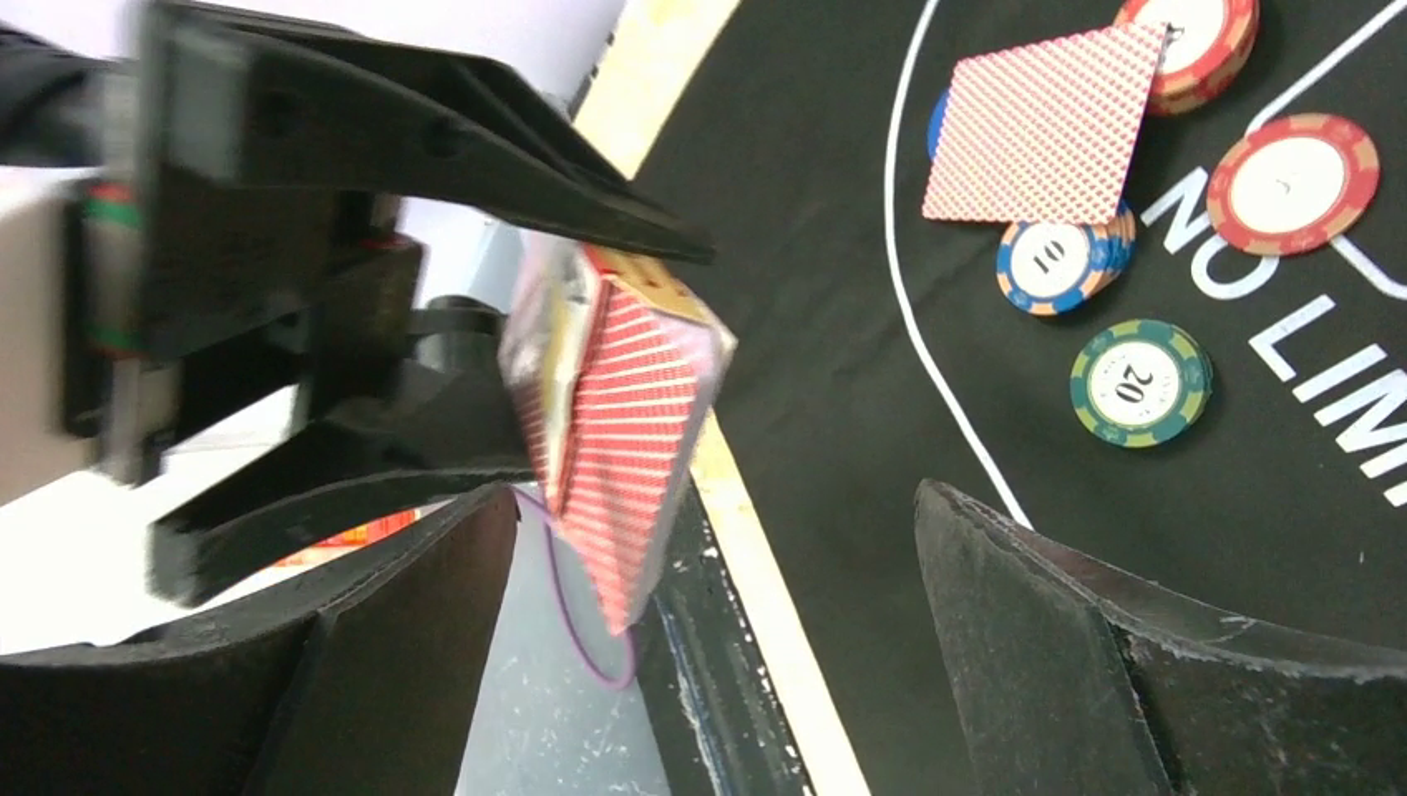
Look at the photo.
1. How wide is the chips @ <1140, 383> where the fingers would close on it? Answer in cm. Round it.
4
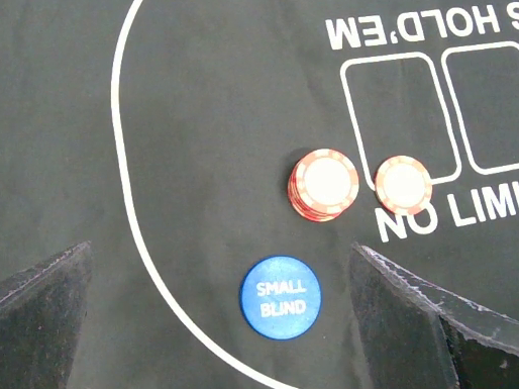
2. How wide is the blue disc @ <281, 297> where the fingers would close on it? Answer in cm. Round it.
5
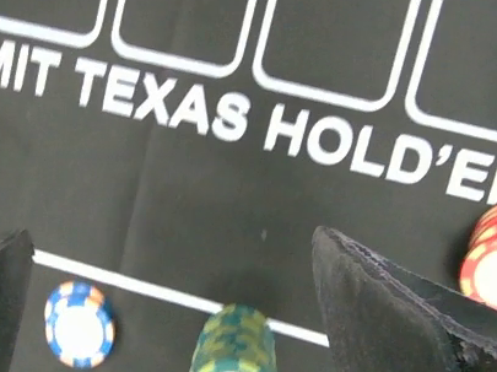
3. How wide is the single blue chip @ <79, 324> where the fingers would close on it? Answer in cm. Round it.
4
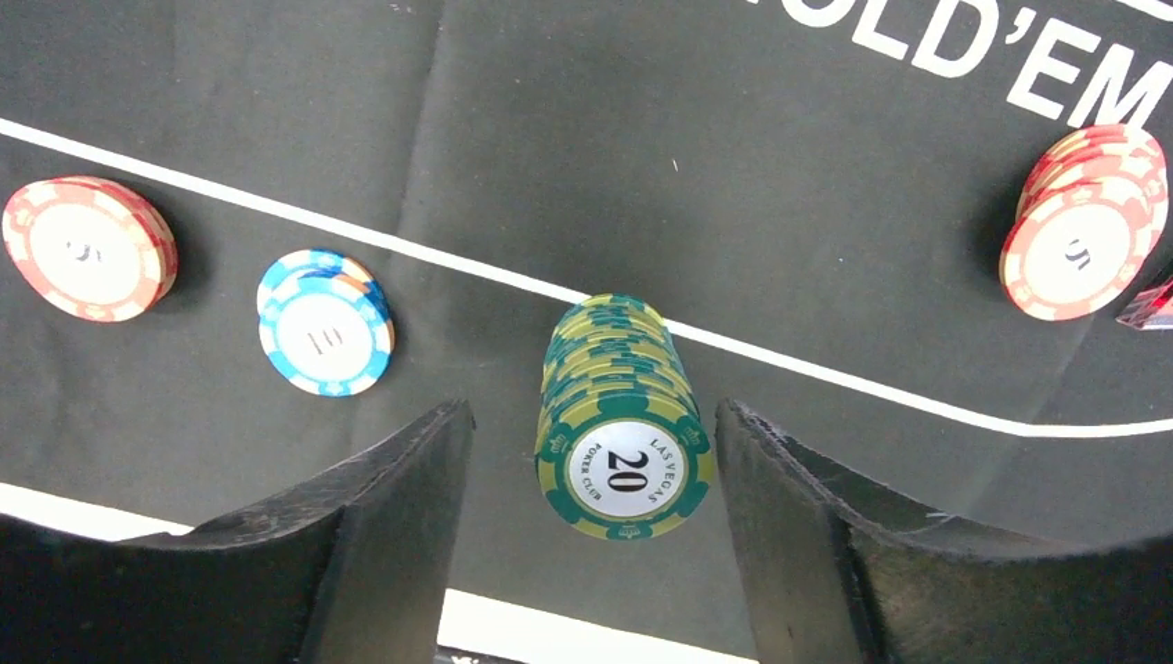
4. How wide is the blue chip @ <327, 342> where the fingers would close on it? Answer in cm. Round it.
4
